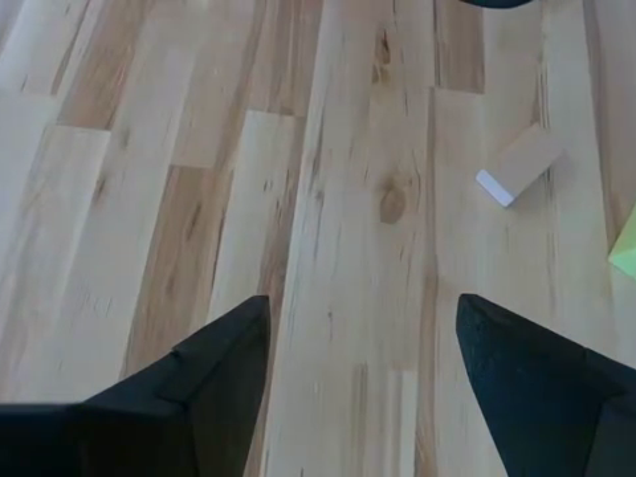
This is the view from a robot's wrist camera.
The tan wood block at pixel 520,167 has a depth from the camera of 0.296 meters.
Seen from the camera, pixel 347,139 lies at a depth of 0.309 meters.
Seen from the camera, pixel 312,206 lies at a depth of 0.292 meters.
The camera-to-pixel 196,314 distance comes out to 0.266 meters.
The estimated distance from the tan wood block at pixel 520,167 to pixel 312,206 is 0.148 meters.
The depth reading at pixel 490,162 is 0.311 meters.
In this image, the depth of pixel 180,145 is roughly 0.300 meters.
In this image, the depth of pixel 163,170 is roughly 0.294 meters.
